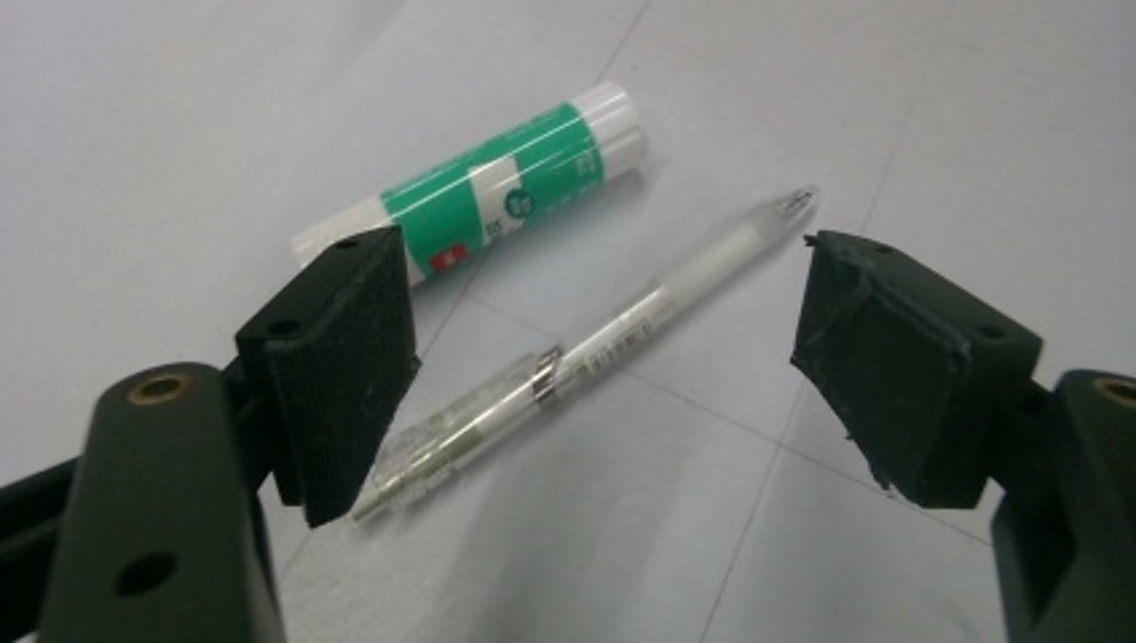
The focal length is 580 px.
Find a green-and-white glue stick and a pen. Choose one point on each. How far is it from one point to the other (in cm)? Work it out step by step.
Green-and-white glue stick: at (467, 202), depth: about 14.9 cm
Pen: at (440, 446), depth: about 13.9 cm
Offset in the image plane: about 6.1 cm
Depth offset = 14.9 - 13.9 = 1.0 cm
Straight-line distance = sqrt(offset in the image plane^2 + depth offset^2) = sqrt(6.1^2 + 1.0^2) = 6.2 cm
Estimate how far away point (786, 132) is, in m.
0.175
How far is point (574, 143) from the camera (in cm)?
15.2
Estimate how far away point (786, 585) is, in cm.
13.0
